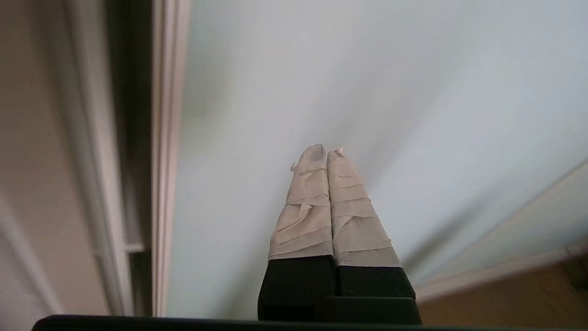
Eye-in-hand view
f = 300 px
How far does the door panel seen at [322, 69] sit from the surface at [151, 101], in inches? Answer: 5.4 in
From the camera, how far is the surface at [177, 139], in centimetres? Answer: 24.8 cm
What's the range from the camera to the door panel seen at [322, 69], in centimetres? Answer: 25.3 cm
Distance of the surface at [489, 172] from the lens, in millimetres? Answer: 521 mm
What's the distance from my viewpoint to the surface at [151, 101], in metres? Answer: 0.218 m
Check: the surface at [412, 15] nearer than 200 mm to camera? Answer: No
